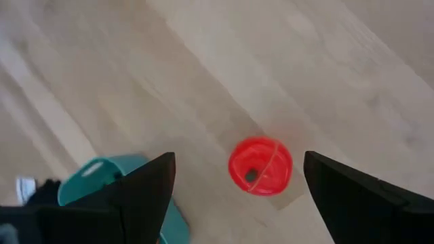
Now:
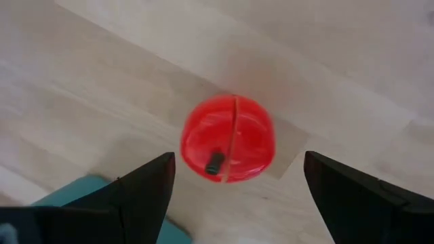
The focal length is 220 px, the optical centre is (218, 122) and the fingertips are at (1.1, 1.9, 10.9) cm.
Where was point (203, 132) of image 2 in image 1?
[249, 154]
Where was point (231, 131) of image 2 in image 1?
[268, 160]
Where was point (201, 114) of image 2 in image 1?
[251, 143]
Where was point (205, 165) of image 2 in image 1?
[243, 175]
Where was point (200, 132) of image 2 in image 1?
[248, 154]
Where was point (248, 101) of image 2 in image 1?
[283, 145]
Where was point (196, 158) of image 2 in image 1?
[239, 169]
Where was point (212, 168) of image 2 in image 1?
[248, 178]
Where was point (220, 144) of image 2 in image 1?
[257, 165]
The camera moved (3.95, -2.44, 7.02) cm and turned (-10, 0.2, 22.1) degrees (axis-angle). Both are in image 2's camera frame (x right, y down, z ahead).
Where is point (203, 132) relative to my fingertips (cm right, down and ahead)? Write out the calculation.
In image 1: (249, 154)
Lens distortion: small
With the camera's turn undone = (249, 154) rotated by (10, -0.2, -22.1) degrees = (250, 103)
Parallax in x = 250 - 203 = 47 px
Pixels from centre = 250 - 218 = 32 px
Depth = (focal length · move right - pixels from centre · move ahead) / parallax = (220 · 3.95 - 32 · 7.02) / 47 = (869 - 224.64) / 47 = 644.36 / 47 = 13.7 cm
Right of the camera = (x - centre x) · depth / focal length = (203 - 218) · 13.7 / 220 = -0.9 cm
Down from the camera = (y - centre y) · depth / focal length = (132 - 122) · 13.7 / 220 = 0.6 cm
From the fingertips = (right, down, depth) - fingertips = (-0.9, 0.6, 13.7) - (1.1, 1.9, 10.9) = (-2.0, -1.3, 2.8) cm
Would the fingertips close on that exact spot? no
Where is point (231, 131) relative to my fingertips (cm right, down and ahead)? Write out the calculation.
In image 1: (268, 160)
Lens distortion: small
With the camera's turn undone = (268, 160) rotated by (10, -0.2, -22.1) degrees = (270, 101)
Parallax in x = 270 - 231 = 39 px
Pixels from centre = 270 - 218 = 52 px
Depth = (focal length · move right - pixels from centre · move ahead) / parallax = (220 · 3.95 - 52 · 7.02) / 39 = (869 - 365.04) / 39 = 503.96 / 39 = 12.9 cm
Right of the camera = (x - centre x) · depth / focal length = (231 - 218) · 12.9 / 220 = 0.8 cm
Down from the camera = (y - centre y) · depth / focal length = (131 - 122) · 12.9 / 220 = 0.5 cm
From the fingertips = (right, down, depth) - fingertips = (0.8, 0.5, 12.9) - (1.1, 1.9, 10.9) = (-0.3, -1.4, 2.0) cm
Would the fingertips close on that exact spot? no
